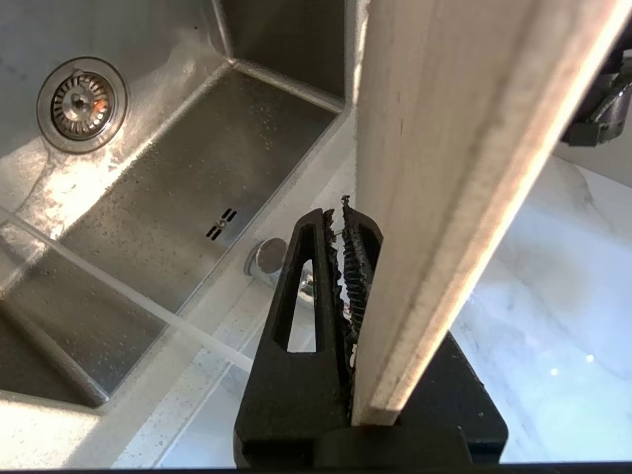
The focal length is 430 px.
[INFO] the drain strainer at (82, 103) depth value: 48 centimetres
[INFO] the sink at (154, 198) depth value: 56 centimetres
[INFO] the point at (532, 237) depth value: 63 centimetres
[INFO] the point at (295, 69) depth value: 61 centimetres
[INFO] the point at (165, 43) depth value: 54 centimetres
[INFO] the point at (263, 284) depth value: 55 centimetres
